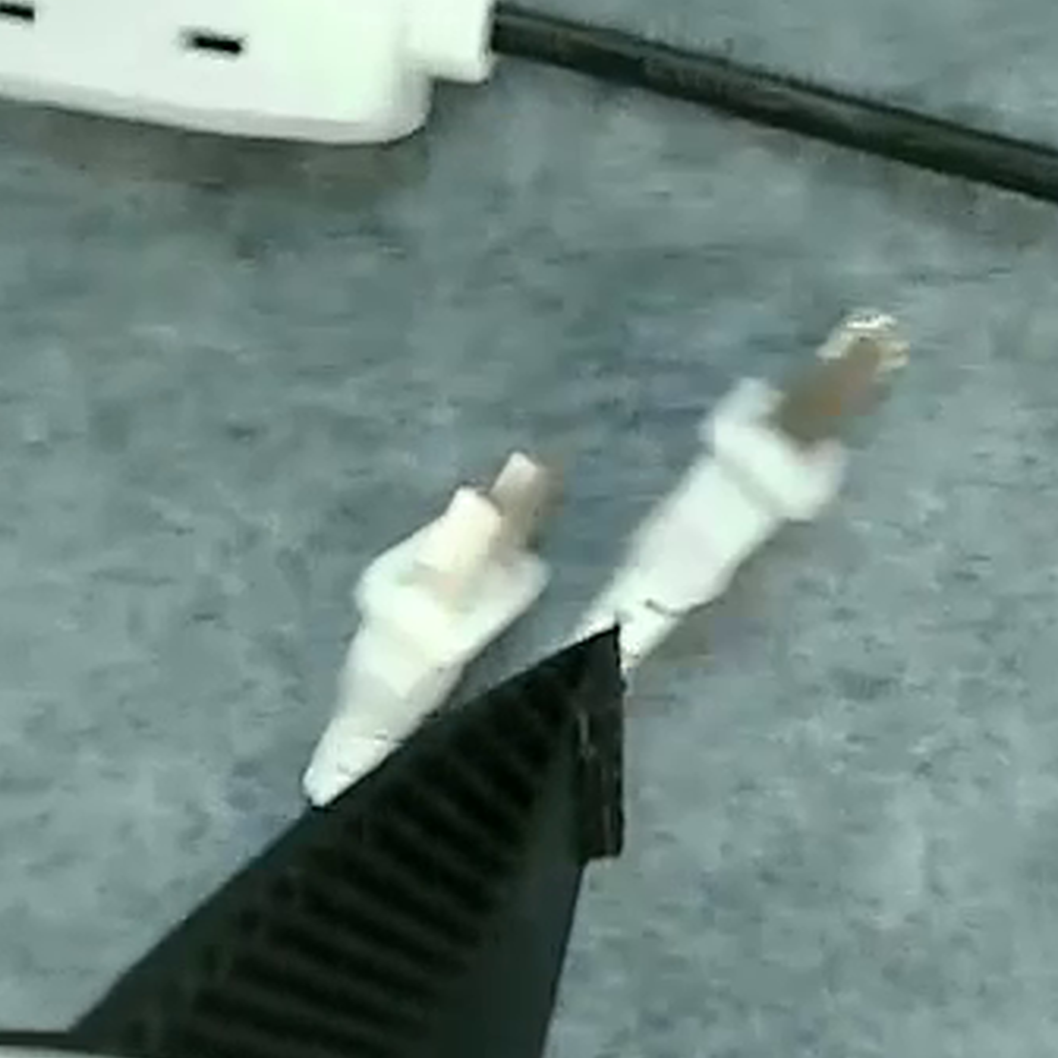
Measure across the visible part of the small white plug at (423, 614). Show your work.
Physical span: about 3.9 cm
Opposite edges: (334, 714), (550, 473)
Apparent span = sqrt((550 - 334)^2 + (714 - 473)^2) = 324 px
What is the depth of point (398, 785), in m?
0.107
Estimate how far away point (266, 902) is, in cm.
9.3
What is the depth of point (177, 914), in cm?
19.3
